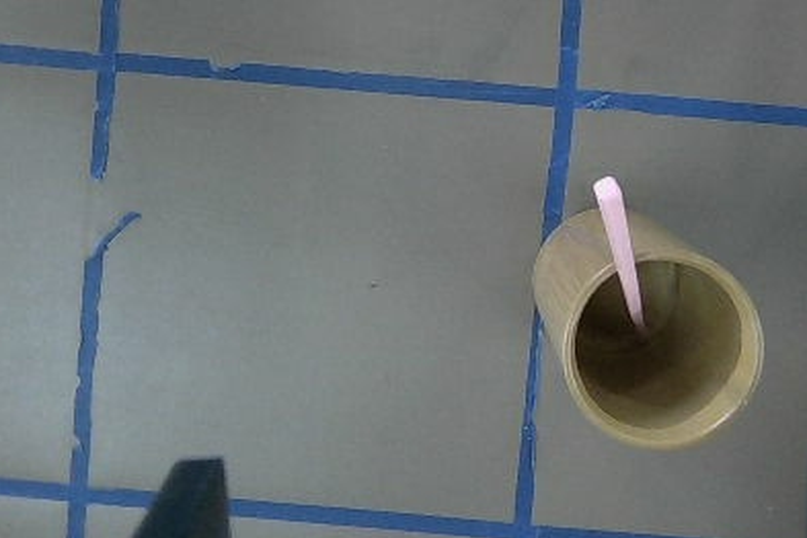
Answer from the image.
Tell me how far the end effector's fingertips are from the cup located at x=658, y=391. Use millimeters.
291 mm
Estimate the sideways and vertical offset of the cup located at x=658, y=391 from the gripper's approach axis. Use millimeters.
85 mm right and 90 mm down
